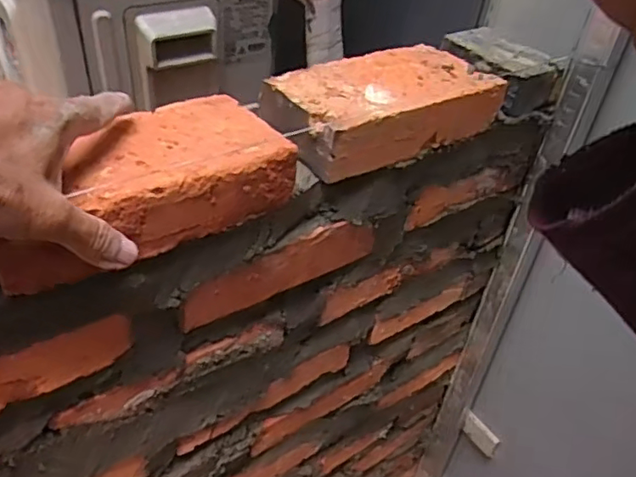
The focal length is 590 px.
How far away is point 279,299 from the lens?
19.42 inches

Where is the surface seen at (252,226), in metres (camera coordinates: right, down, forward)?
(-0.046, -0.009, 0.410)

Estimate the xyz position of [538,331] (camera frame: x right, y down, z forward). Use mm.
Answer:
(308, 130, 822)

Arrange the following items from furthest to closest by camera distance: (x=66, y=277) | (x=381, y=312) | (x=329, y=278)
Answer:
1. (x=381, y=312)
2. (x=329, y=278)
3. (x=66, y=277)

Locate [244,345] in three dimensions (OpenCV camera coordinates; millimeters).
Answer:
(-61, 90, 491)

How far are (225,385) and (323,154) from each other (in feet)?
0.718

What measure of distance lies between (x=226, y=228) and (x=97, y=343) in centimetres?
11.2

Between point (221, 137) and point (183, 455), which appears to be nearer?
point (221, 137)

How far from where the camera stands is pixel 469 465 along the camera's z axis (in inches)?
35.35

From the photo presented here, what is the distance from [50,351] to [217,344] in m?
0.137

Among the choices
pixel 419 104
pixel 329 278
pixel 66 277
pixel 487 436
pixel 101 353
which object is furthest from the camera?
pixel 487 436

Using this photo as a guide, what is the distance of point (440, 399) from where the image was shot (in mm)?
842

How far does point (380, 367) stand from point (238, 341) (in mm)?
241

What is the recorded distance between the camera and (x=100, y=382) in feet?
1.347

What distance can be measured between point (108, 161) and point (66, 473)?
0.240 m

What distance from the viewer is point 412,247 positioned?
56.2 cm

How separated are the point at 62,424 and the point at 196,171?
21.0cm

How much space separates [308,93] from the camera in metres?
0.446

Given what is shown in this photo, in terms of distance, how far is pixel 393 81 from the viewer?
0.480 m

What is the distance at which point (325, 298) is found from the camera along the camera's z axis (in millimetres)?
528

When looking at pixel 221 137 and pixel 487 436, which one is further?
pixel 487 436

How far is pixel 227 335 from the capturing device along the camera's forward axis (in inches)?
18.64

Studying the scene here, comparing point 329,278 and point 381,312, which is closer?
point 329,278
